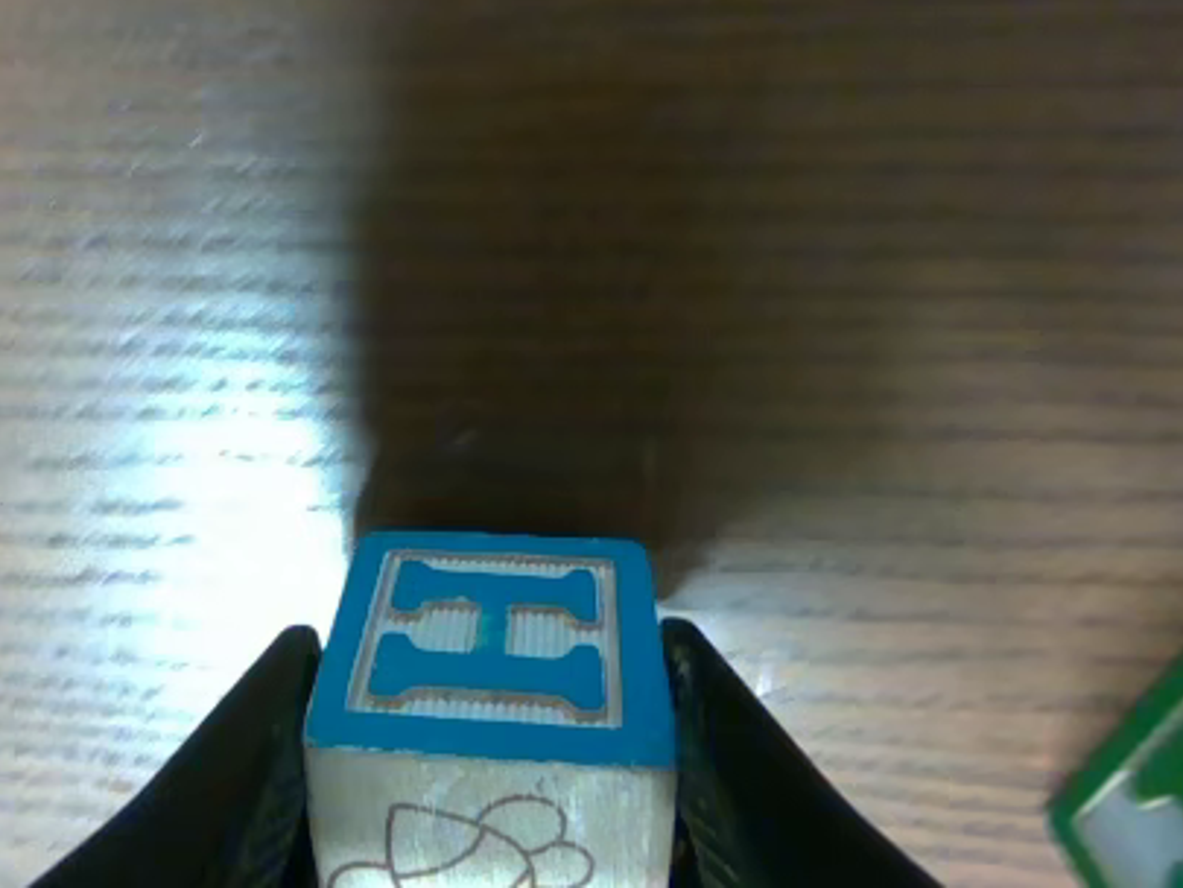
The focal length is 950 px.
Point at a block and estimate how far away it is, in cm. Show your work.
Pixel: (492, 725)
Endpoints: (311, 709), (670, 709)
Apparent size = 670 - 311 = 359 px
Physical size ≈ 2.9 cm
Depth = focal length · physical size / apparent size = 950 · 2.9 / 359 = 7.7 cm
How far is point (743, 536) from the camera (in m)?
0.102
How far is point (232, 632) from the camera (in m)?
0.110
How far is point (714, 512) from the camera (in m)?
0.101
